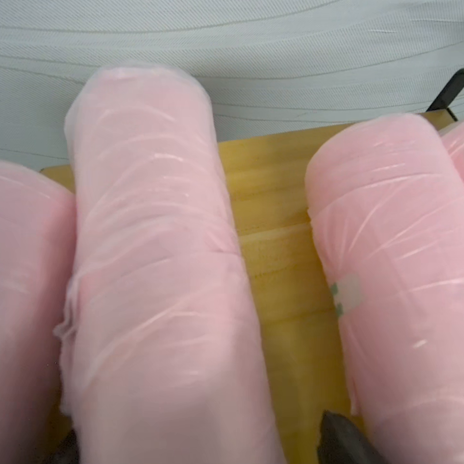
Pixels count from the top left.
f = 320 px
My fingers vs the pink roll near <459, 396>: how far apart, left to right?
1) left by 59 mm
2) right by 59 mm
2
